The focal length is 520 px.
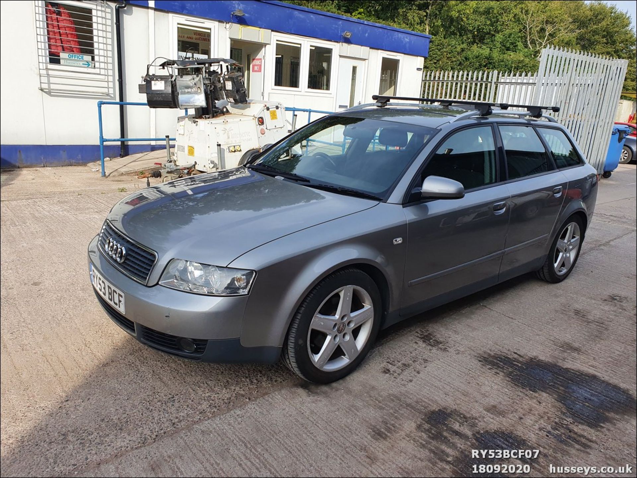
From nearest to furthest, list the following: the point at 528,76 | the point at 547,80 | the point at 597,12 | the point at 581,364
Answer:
the point at 581,364 < the point at 547,80 < the point at 528,76 < the point at 597,12

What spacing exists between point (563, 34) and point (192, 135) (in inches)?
1430

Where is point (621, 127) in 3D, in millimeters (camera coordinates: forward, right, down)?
(13703, 8035, -2946)

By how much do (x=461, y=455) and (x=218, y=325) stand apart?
54.8 inches

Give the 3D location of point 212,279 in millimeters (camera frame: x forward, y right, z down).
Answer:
(2637, -542, 208)

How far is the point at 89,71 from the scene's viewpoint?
9.41 metres

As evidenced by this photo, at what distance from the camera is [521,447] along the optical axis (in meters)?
2.70

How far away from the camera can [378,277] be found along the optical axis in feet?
10.7

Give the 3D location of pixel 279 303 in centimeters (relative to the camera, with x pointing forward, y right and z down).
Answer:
(272, -21, 34)

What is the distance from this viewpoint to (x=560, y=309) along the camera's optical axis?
179 inches

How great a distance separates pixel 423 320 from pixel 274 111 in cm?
523

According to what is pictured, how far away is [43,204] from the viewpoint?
21.8ft

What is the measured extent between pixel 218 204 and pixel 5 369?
5.08 feet

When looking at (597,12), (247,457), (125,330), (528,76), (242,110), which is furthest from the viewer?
(597,12)

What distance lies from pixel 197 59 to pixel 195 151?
1425 mm

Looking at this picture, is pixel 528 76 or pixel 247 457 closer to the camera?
pixel 247 457

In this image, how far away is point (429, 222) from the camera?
3.44 metres

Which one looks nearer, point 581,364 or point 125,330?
point 125,330

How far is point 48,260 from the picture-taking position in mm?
4707

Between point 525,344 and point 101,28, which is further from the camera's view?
point 101,28

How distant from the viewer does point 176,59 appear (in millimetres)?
10148

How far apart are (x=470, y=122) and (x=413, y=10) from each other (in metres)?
27.4

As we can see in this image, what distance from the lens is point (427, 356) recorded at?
354 cm
